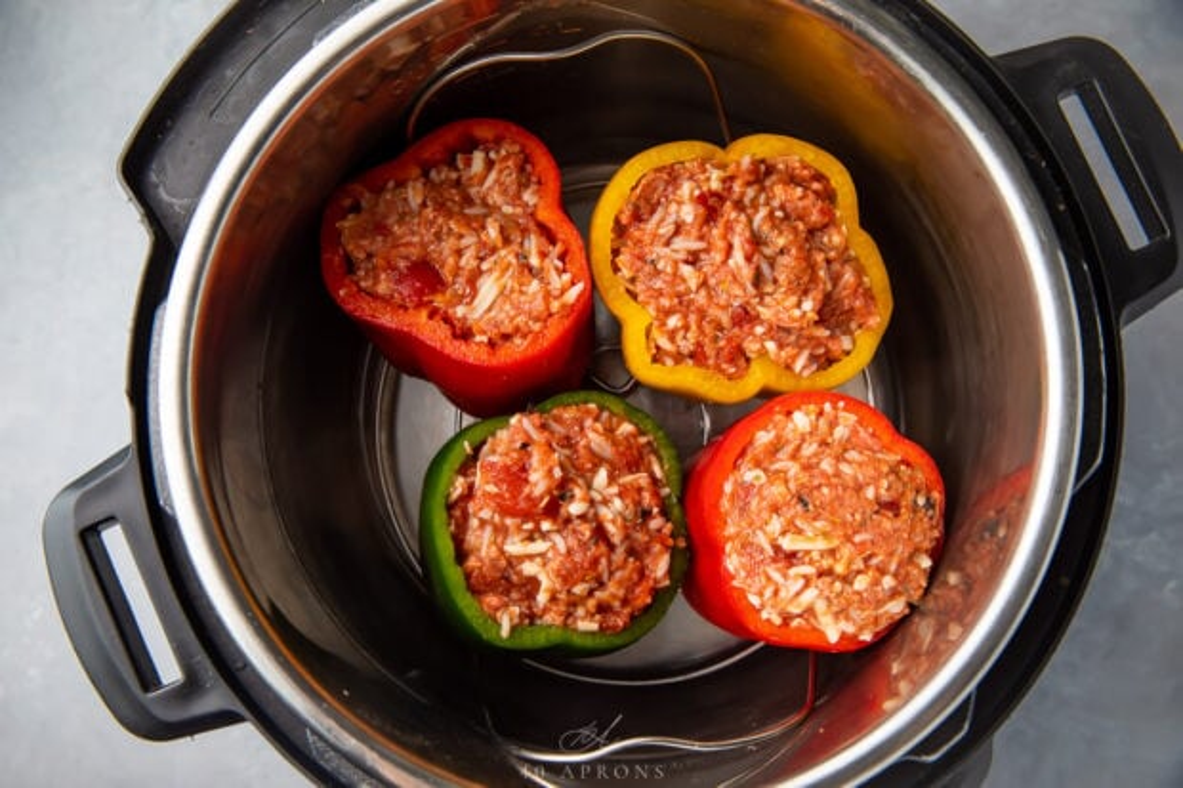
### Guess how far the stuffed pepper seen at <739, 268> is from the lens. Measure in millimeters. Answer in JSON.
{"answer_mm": 436}

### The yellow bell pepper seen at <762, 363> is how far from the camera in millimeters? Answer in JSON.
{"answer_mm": 444}

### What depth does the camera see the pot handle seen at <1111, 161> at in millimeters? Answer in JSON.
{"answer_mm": 415}

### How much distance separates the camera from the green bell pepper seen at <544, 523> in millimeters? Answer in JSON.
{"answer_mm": 426}

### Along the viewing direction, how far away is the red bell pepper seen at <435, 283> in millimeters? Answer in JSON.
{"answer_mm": 442}

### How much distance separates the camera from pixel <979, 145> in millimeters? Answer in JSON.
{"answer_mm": 397}

